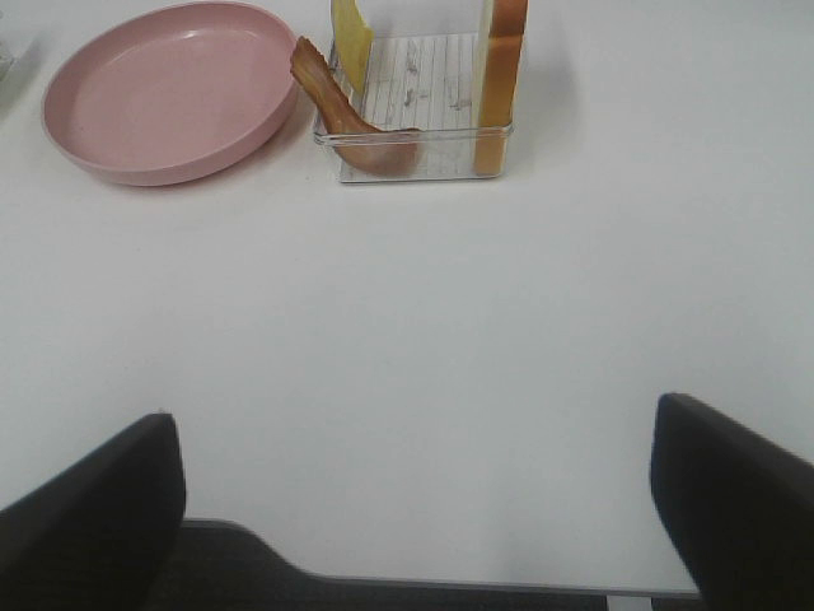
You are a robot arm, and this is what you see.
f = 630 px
The bread slice at (501, 32) lies ahead of the gripper tips, along the gripper axis, by 28.1 centimetres.
The arm's lateral step to align the jaws with the bread slice at (501, 32) is 5.8 centimetres to the right.
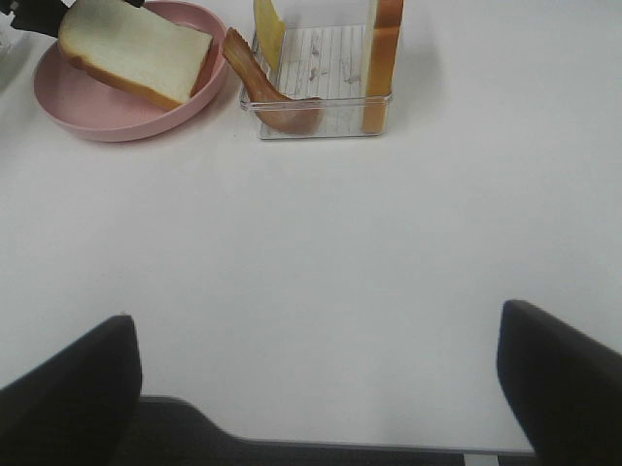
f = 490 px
The bread slice at (150, 57) lies ahead of the gripper tips, along the gripper axis, by 40.3 centimetres.
The arm's lateral step to align the jaws with the bread slice at (150, 57) is 14.9 centimetres to the left.
